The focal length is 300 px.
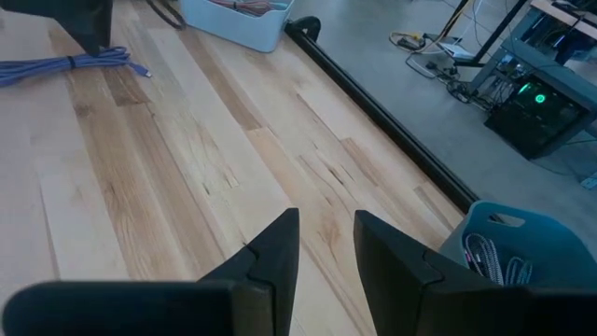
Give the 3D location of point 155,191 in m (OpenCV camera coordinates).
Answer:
(-0.148, 0.023, 0.314)

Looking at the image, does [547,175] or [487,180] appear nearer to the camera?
[487,180]

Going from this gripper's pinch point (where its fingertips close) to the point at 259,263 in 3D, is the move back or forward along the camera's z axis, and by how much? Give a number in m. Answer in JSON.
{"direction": "back", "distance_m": 0.043}

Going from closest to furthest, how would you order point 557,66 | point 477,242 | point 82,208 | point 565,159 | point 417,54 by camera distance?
point 82,208 < point 477,242 < point 557,66 < point 565,159 < point 417,54

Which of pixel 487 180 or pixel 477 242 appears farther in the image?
pixel 487 180

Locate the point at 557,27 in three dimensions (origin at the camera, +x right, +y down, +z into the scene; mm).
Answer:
(2073, -1141, 2435)

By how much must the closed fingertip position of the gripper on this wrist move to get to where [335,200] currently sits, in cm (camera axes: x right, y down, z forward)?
(3.5, 1.9, 27.0)

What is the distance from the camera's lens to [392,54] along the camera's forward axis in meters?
3.087

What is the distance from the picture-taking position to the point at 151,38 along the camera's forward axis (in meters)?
0.490

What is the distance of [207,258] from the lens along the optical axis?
0.933 ft

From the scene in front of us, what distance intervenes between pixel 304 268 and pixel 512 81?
3153 millimetres

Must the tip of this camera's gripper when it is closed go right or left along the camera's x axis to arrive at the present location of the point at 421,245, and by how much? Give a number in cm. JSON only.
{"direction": "right", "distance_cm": 2.0}

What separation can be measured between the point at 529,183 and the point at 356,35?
6.748 feet

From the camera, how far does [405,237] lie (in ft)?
0.270

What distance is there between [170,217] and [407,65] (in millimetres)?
3160

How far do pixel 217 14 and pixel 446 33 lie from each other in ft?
11.814

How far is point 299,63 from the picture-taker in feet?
1.893

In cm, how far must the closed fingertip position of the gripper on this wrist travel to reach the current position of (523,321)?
7.4

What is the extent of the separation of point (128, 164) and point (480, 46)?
3.947m

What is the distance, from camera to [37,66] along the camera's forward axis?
1.196 feet

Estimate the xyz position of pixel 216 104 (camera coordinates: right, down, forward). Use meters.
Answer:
(-0.116, -0.093, 0.431)

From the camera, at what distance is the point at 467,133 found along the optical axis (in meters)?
2.466

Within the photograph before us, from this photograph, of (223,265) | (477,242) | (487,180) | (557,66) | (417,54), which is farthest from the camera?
(417,54)

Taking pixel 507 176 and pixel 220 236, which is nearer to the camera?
pixel 220 236

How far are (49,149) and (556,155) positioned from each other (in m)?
3.377

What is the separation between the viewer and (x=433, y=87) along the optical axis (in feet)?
9.366

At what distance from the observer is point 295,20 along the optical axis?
0.632 meters
